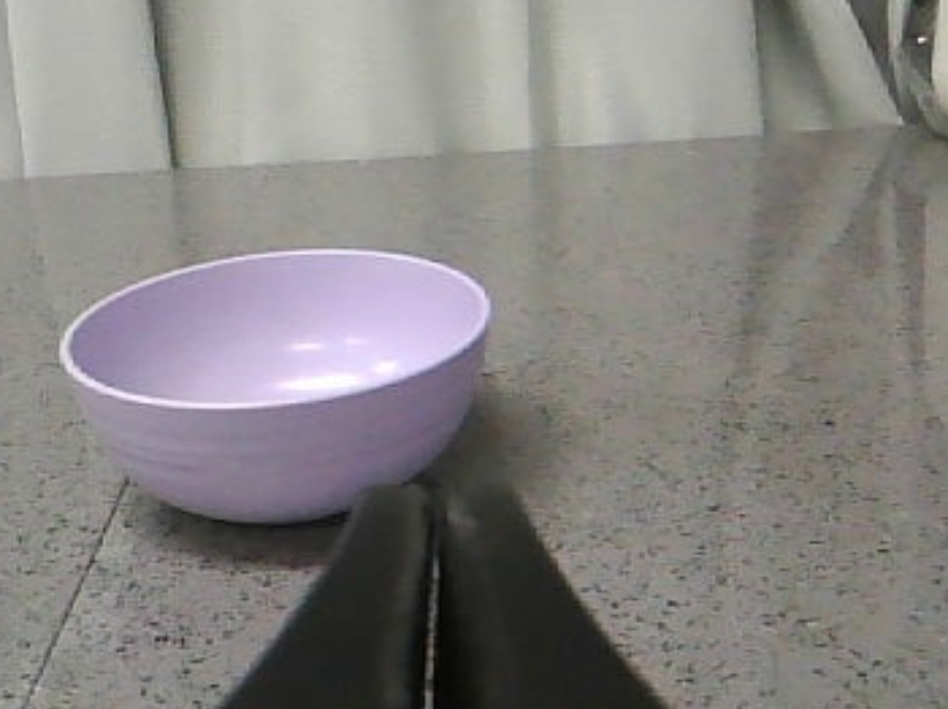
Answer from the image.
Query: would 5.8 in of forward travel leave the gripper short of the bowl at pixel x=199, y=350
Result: yes
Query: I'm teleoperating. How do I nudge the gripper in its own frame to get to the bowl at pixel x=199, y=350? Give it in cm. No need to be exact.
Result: left 8 cm, then down 13 cm, then forward 32 cm
